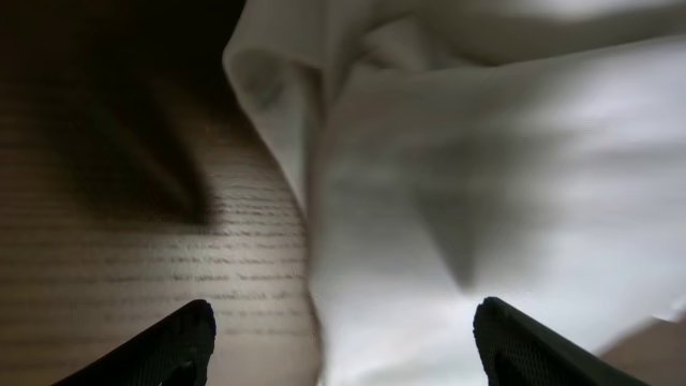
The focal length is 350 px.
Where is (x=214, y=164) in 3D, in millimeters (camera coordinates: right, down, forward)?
(-41, -9, 108)

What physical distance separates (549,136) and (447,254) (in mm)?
47

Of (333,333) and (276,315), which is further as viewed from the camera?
(276,315)

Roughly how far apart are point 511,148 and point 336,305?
0.072 meters

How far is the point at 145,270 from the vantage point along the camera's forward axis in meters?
0.114

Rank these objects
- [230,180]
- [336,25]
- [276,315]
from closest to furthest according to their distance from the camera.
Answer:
1. [336,25]
2. [230,180]
3. [276,315]

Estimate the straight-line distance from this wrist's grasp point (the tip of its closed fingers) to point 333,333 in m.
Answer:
0.025

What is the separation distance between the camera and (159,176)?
0.105m

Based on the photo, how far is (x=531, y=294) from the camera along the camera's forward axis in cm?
12.4

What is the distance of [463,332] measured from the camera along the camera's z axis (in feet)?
0.404

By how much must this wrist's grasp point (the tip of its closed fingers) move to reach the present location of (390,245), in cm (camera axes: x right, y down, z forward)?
(1.4, -1.8, 1.0)

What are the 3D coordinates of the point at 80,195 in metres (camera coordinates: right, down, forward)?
(-0.077, 0.001, 0.100)

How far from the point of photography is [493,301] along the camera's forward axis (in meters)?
0.089

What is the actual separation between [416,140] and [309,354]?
4.13 inches

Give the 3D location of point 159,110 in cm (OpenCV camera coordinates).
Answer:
(-5.3, -2.3, 9.8)

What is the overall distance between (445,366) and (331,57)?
4.58 inches

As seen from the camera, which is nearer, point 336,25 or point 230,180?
point 336,25

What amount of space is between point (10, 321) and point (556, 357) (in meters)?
0.150

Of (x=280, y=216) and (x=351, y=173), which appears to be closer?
(x=351, y=173)

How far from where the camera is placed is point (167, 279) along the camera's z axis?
11.8cm

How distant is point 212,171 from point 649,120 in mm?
138

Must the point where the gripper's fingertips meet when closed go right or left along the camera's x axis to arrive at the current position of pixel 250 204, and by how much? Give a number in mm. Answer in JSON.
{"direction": "left", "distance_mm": 31}

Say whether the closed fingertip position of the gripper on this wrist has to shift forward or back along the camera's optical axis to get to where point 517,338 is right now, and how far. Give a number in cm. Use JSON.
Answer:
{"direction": "back", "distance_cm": 2.0}

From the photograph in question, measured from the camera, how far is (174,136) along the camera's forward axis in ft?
0.334

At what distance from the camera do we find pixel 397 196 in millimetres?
102

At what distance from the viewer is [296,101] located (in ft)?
0.326

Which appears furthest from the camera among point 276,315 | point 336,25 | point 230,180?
point 276,315
